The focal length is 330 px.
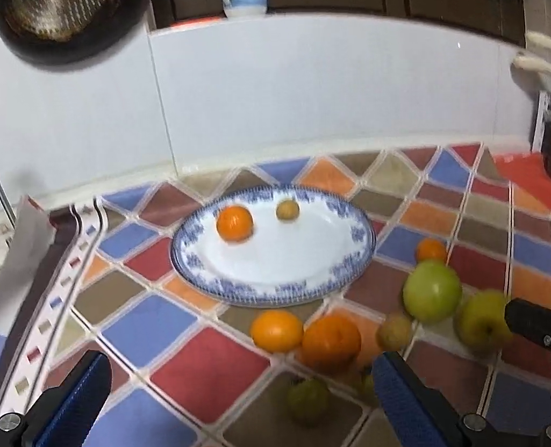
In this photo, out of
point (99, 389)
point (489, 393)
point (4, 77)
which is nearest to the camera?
point (99, 389)

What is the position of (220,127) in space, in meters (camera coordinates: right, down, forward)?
(-0.074, -0.133, 0.438)

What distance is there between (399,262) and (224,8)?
0.391 m

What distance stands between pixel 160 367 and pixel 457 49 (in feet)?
1.996

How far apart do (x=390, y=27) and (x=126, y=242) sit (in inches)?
18.86

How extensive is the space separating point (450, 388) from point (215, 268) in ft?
0.782

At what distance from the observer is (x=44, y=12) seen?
25.9 cm

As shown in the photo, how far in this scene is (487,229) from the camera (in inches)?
14.17

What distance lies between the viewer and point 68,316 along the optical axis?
27.4 centimetres

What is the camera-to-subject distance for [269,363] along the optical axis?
0.741ft

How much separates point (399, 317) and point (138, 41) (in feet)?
1.377

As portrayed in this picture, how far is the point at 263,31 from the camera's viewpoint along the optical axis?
383 millimetres

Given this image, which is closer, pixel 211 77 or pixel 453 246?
pixel 453 246

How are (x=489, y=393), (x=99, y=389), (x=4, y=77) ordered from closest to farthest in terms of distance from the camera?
1. (x=99, y=389)
2. (x=489, y=393)
3. (x=4, y=77)

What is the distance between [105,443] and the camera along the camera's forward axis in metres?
0.164

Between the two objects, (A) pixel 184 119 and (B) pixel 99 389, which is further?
(A) pixel 184 119

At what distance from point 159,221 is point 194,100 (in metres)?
0.170

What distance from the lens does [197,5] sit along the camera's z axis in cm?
39.9

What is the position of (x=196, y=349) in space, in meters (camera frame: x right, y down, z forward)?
(-0.061, 0.098, 0.239)

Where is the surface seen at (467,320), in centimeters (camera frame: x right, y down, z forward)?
(14.5, 6.7, 20.8)

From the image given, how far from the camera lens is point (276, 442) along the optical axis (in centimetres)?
17.1

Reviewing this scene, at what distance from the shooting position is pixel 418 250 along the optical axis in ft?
0.991
